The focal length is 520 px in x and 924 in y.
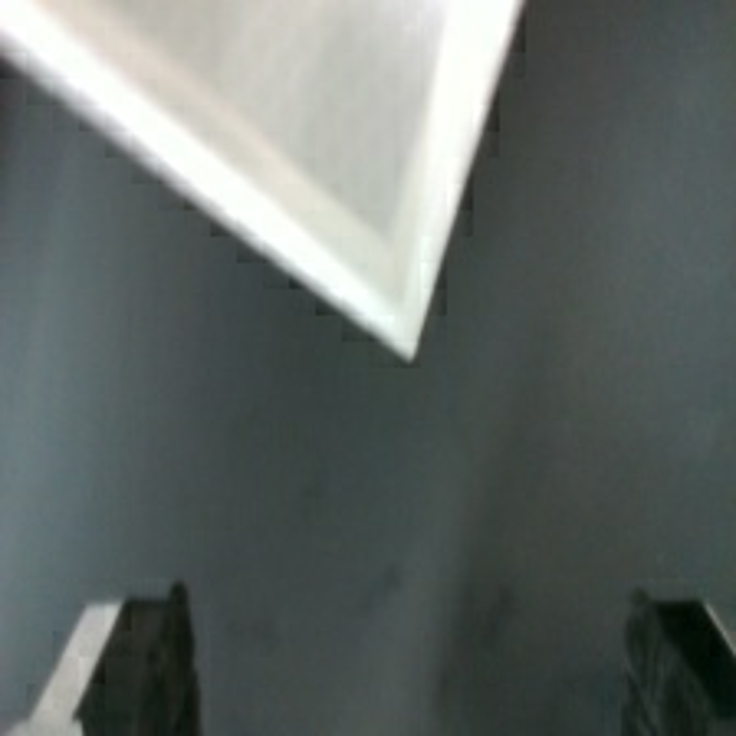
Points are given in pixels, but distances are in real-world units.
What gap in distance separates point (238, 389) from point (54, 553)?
0.217 feet

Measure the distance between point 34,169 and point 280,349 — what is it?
0.071 m

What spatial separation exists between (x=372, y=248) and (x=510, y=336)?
4.5cm

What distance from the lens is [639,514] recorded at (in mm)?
172

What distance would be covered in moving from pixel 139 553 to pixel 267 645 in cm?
4.4

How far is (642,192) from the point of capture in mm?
152

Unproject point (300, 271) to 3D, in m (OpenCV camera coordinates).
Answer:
(-0.021, -0.015, 0.150)

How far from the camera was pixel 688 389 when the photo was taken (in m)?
0.164

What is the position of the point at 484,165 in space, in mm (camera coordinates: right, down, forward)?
(32, -31, 148)

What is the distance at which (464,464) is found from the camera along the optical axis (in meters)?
0.165

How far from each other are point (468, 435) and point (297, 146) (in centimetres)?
7.2

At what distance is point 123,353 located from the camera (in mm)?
152

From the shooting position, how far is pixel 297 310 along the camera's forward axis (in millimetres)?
153

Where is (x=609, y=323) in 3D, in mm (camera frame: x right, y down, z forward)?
(72, -7, 159)

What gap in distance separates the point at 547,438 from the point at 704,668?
9.4 cm

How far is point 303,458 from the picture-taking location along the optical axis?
0.161 m

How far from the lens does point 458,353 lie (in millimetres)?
158

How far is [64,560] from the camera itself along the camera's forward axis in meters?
0.163
